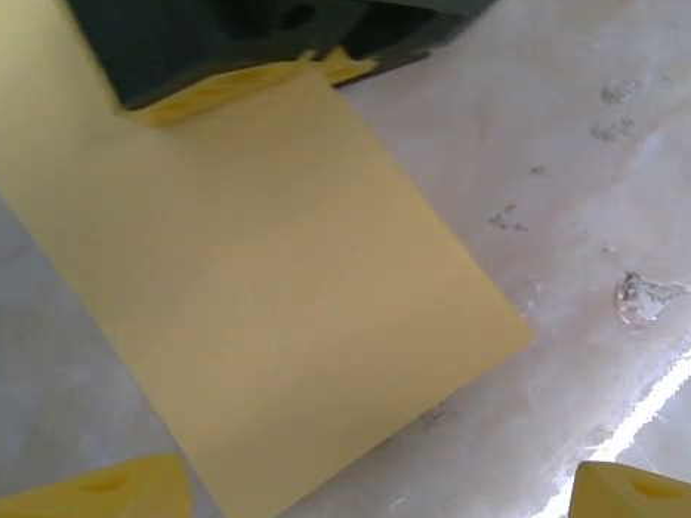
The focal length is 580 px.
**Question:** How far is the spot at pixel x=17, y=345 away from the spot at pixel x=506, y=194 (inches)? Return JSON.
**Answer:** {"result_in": 5.7}

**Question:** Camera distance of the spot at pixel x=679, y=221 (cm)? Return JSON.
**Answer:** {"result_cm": 15.1}

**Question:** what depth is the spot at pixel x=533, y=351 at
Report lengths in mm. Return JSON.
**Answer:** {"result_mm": 153}

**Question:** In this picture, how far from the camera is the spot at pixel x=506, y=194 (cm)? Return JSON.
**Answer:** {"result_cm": 15.8}

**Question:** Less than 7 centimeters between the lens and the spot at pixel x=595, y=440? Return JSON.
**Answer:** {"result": false}

